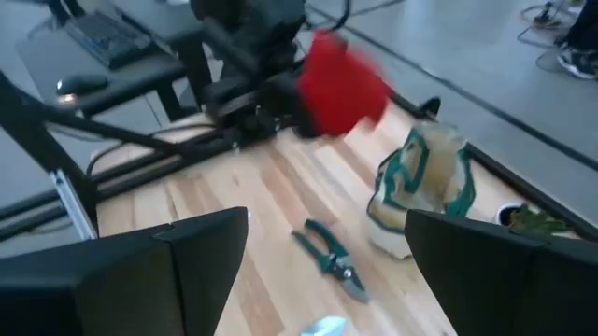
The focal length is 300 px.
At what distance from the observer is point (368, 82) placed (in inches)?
10.37

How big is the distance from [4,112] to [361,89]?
1.712 ft

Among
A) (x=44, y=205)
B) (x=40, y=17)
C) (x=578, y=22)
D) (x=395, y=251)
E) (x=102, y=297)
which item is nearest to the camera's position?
(x=102, y=297)

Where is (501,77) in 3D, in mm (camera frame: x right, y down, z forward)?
(1601, -730, 2372)

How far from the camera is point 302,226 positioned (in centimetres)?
55.4

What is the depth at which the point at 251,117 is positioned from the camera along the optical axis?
692 mm

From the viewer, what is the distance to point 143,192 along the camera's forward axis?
24.96 inches

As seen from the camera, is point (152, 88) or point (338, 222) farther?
point (152, 88)

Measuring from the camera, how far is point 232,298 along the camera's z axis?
473 millimetres

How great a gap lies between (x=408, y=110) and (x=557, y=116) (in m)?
1.954

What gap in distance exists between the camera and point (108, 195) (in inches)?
24.62

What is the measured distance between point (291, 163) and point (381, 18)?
3.219 m

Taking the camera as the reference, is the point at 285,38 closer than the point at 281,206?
Yes

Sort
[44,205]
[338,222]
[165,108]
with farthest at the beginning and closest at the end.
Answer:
[165,108] > [44,205] > [338,222]

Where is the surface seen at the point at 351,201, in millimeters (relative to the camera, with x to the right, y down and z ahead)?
(102, 62, 586)

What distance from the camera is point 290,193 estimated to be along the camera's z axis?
60.9cm

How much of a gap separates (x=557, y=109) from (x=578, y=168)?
1.882 feet

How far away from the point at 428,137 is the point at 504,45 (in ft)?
9.560

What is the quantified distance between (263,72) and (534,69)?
9.656 feet

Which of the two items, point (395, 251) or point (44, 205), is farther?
point (44, 205)

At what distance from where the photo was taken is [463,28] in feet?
9.723

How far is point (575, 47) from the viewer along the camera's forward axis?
247.9 cm

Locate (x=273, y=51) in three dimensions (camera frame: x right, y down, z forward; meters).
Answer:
(-0.026, -0.117, 0.300)
